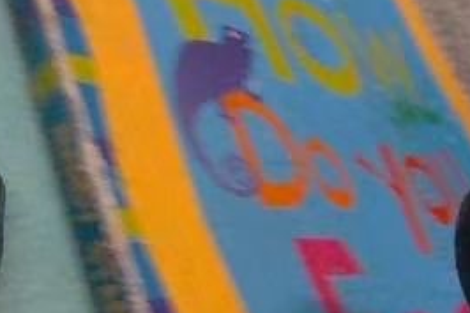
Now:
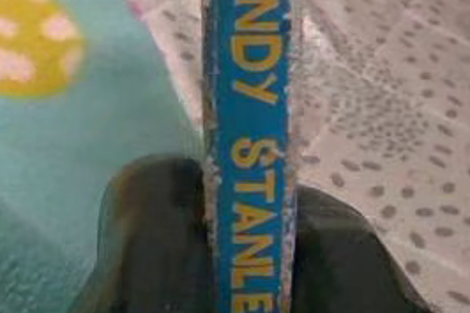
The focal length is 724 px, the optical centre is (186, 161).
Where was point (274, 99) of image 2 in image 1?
moved
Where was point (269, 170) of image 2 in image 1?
moved
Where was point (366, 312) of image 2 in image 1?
on the gripper
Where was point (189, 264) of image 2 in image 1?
on the gripper
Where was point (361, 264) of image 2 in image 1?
on the gripper
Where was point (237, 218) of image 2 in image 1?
moved
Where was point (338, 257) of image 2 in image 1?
on the gripper
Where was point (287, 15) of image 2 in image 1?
moved
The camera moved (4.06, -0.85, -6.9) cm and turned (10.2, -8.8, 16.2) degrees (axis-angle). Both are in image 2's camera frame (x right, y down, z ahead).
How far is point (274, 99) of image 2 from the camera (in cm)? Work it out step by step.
Same point in image 1: it moved, so can't triangulate
Depth by eye: about 6.4 cm
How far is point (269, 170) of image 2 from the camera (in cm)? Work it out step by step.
Same point in image 1: it moved, so can't triangulate
Depth by eye: about 6.5 cm
